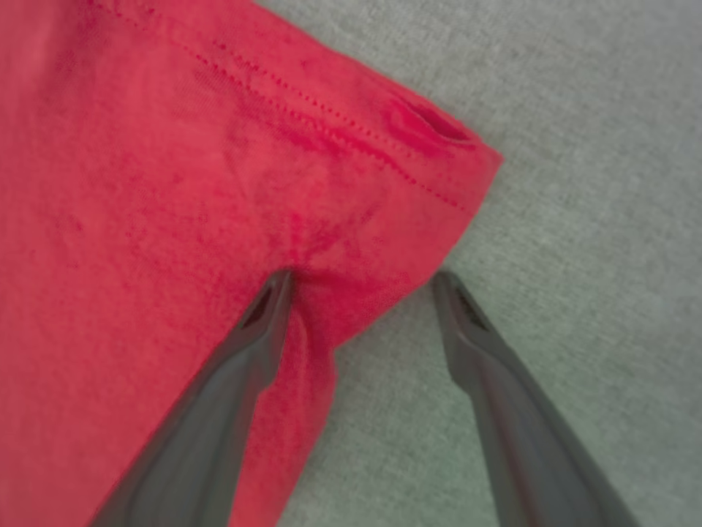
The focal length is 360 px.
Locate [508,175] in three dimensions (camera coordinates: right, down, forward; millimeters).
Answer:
(45, -25, 100)

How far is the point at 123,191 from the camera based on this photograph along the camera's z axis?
0.102 m

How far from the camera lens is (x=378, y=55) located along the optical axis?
0.341 feet

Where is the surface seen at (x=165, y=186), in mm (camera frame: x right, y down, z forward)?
(-53, -22, 101)

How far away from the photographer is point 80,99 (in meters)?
0.101

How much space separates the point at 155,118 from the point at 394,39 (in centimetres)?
7.2

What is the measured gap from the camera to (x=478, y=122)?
0.334ft

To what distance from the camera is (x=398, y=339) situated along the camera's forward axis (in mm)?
107

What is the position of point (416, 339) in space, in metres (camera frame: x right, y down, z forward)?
(0.019, 0.022, 0.106)

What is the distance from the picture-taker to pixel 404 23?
0.102 metres

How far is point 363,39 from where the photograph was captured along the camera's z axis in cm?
10.4

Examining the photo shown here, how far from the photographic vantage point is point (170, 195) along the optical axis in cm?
10.1

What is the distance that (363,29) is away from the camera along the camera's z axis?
0.104 metres
